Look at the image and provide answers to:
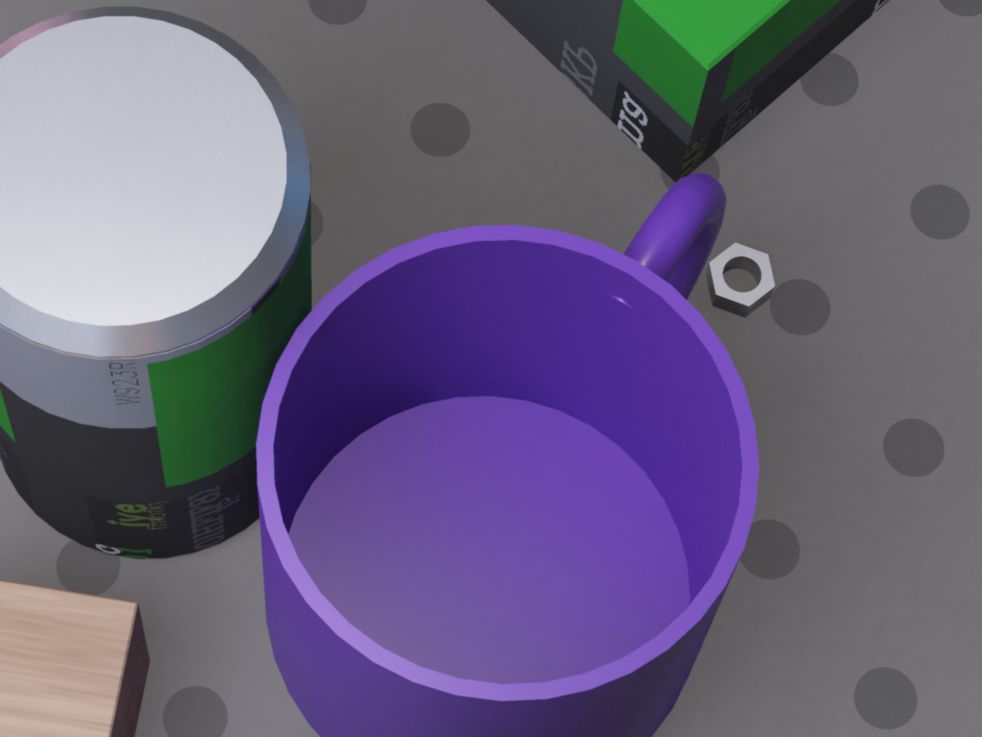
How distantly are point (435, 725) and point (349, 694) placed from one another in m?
0.02

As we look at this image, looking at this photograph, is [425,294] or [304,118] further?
[304,118]

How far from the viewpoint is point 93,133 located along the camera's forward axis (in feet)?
1.68

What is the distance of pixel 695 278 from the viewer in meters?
0.61

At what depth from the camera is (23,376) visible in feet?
1.72

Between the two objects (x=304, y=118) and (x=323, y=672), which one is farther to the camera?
(x=304, y=118)

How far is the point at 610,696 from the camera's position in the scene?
53.2 cm

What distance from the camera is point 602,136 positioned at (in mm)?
653

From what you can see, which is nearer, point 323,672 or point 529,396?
point 323,672

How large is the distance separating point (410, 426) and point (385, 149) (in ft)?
0.21

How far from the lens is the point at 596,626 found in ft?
2.00

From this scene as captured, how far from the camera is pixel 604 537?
616mm

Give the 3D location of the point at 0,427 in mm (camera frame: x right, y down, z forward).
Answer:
(-94, 11, 572)

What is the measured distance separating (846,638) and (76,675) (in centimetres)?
16.0

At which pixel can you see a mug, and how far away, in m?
(506, 483), 0.619 m

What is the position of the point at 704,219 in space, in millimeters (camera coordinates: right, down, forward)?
(41, -28, 570)

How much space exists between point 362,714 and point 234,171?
110 millimetres

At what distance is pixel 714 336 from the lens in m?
0.55
